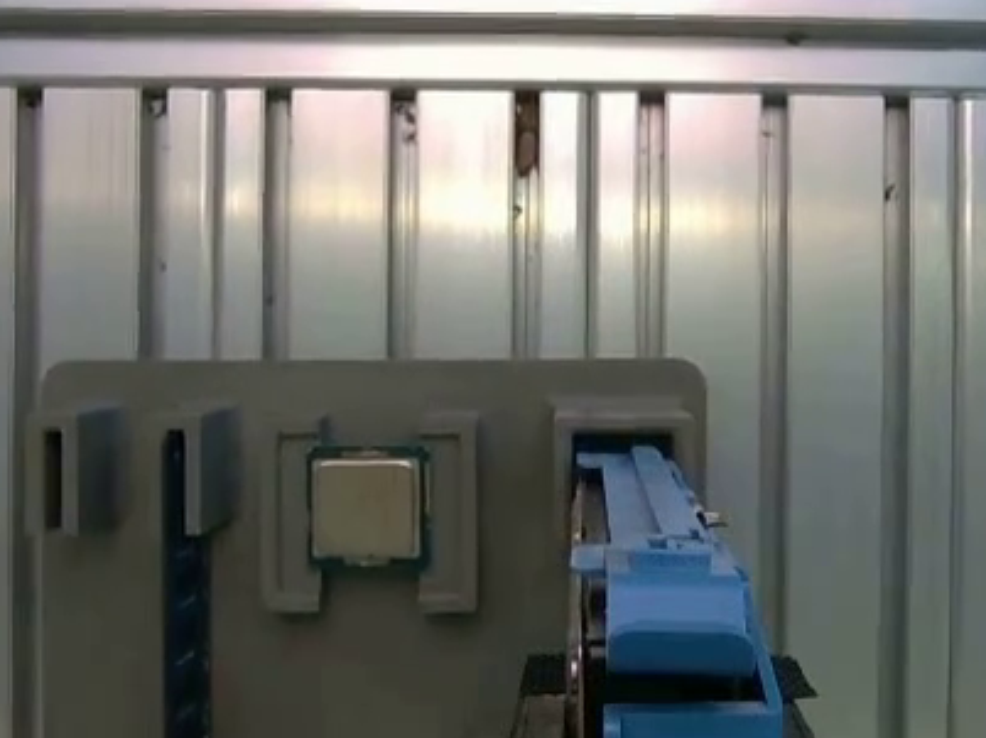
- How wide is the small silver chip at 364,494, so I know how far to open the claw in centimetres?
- 3.2 centimetres
